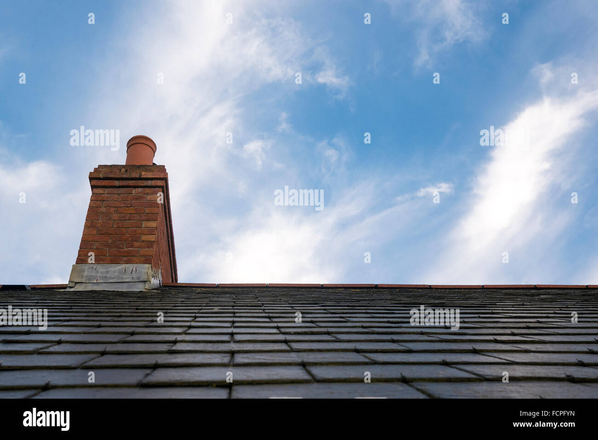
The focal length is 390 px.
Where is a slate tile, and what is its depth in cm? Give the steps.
Position in the image: (328, 391)
Edges: (232, 391), (424, 395)
Span in the image = √((424 − 232)² + (395 − 391)²) = 192 px
Actual span ≈ 27.0 cm
Distance = focal length × actual span ÷ span in the image = 390 × 27.0 ÷ 192 = 54.8 cm
